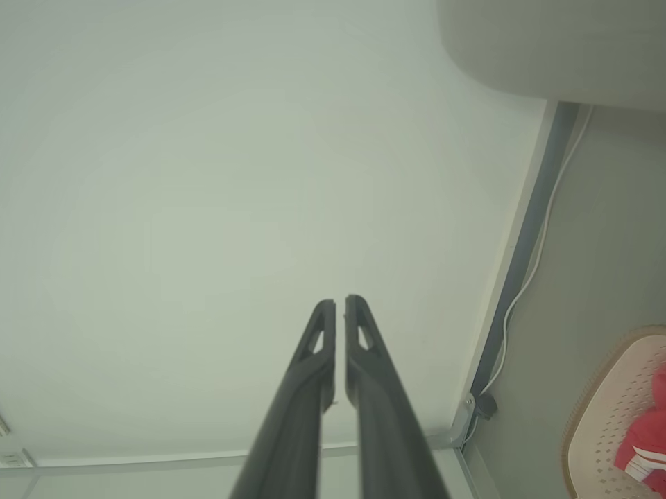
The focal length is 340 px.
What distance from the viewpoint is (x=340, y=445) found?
0.988 m

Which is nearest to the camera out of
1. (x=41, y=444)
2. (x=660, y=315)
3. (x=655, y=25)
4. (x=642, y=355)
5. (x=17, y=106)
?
(x=655, y=25)

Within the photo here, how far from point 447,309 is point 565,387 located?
286 mm

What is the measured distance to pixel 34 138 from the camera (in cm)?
56.0

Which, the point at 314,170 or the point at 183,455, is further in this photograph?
the point at 183,455

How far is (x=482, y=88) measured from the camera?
614 mm

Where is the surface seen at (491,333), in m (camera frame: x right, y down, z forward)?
(0.410, 0.218, 0.863)

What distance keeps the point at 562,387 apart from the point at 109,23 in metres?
1.012

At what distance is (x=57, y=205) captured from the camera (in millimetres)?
608

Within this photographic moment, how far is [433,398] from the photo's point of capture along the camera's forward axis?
0.962 metres

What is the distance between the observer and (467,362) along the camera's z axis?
91.2 centimetres

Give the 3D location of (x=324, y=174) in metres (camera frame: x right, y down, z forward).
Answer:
(-0.017, -0.138, 0.647)

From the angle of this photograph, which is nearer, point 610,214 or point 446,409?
point 610,214

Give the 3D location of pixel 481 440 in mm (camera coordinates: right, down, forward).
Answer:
(450, 580, 981)

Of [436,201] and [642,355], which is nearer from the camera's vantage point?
[642,355]

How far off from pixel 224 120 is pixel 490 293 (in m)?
0.684

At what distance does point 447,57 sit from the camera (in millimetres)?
589

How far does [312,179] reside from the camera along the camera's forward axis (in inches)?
25.56

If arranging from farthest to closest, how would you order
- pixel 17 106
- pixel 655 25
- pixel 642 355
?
1. pixel 17 106
2. pixel 642 355
3. pixel 655 25

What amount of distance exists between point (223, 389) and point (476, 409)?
2.250 feet

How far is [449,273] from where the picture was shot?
778 mm

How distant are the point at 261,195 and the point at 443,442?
888mm
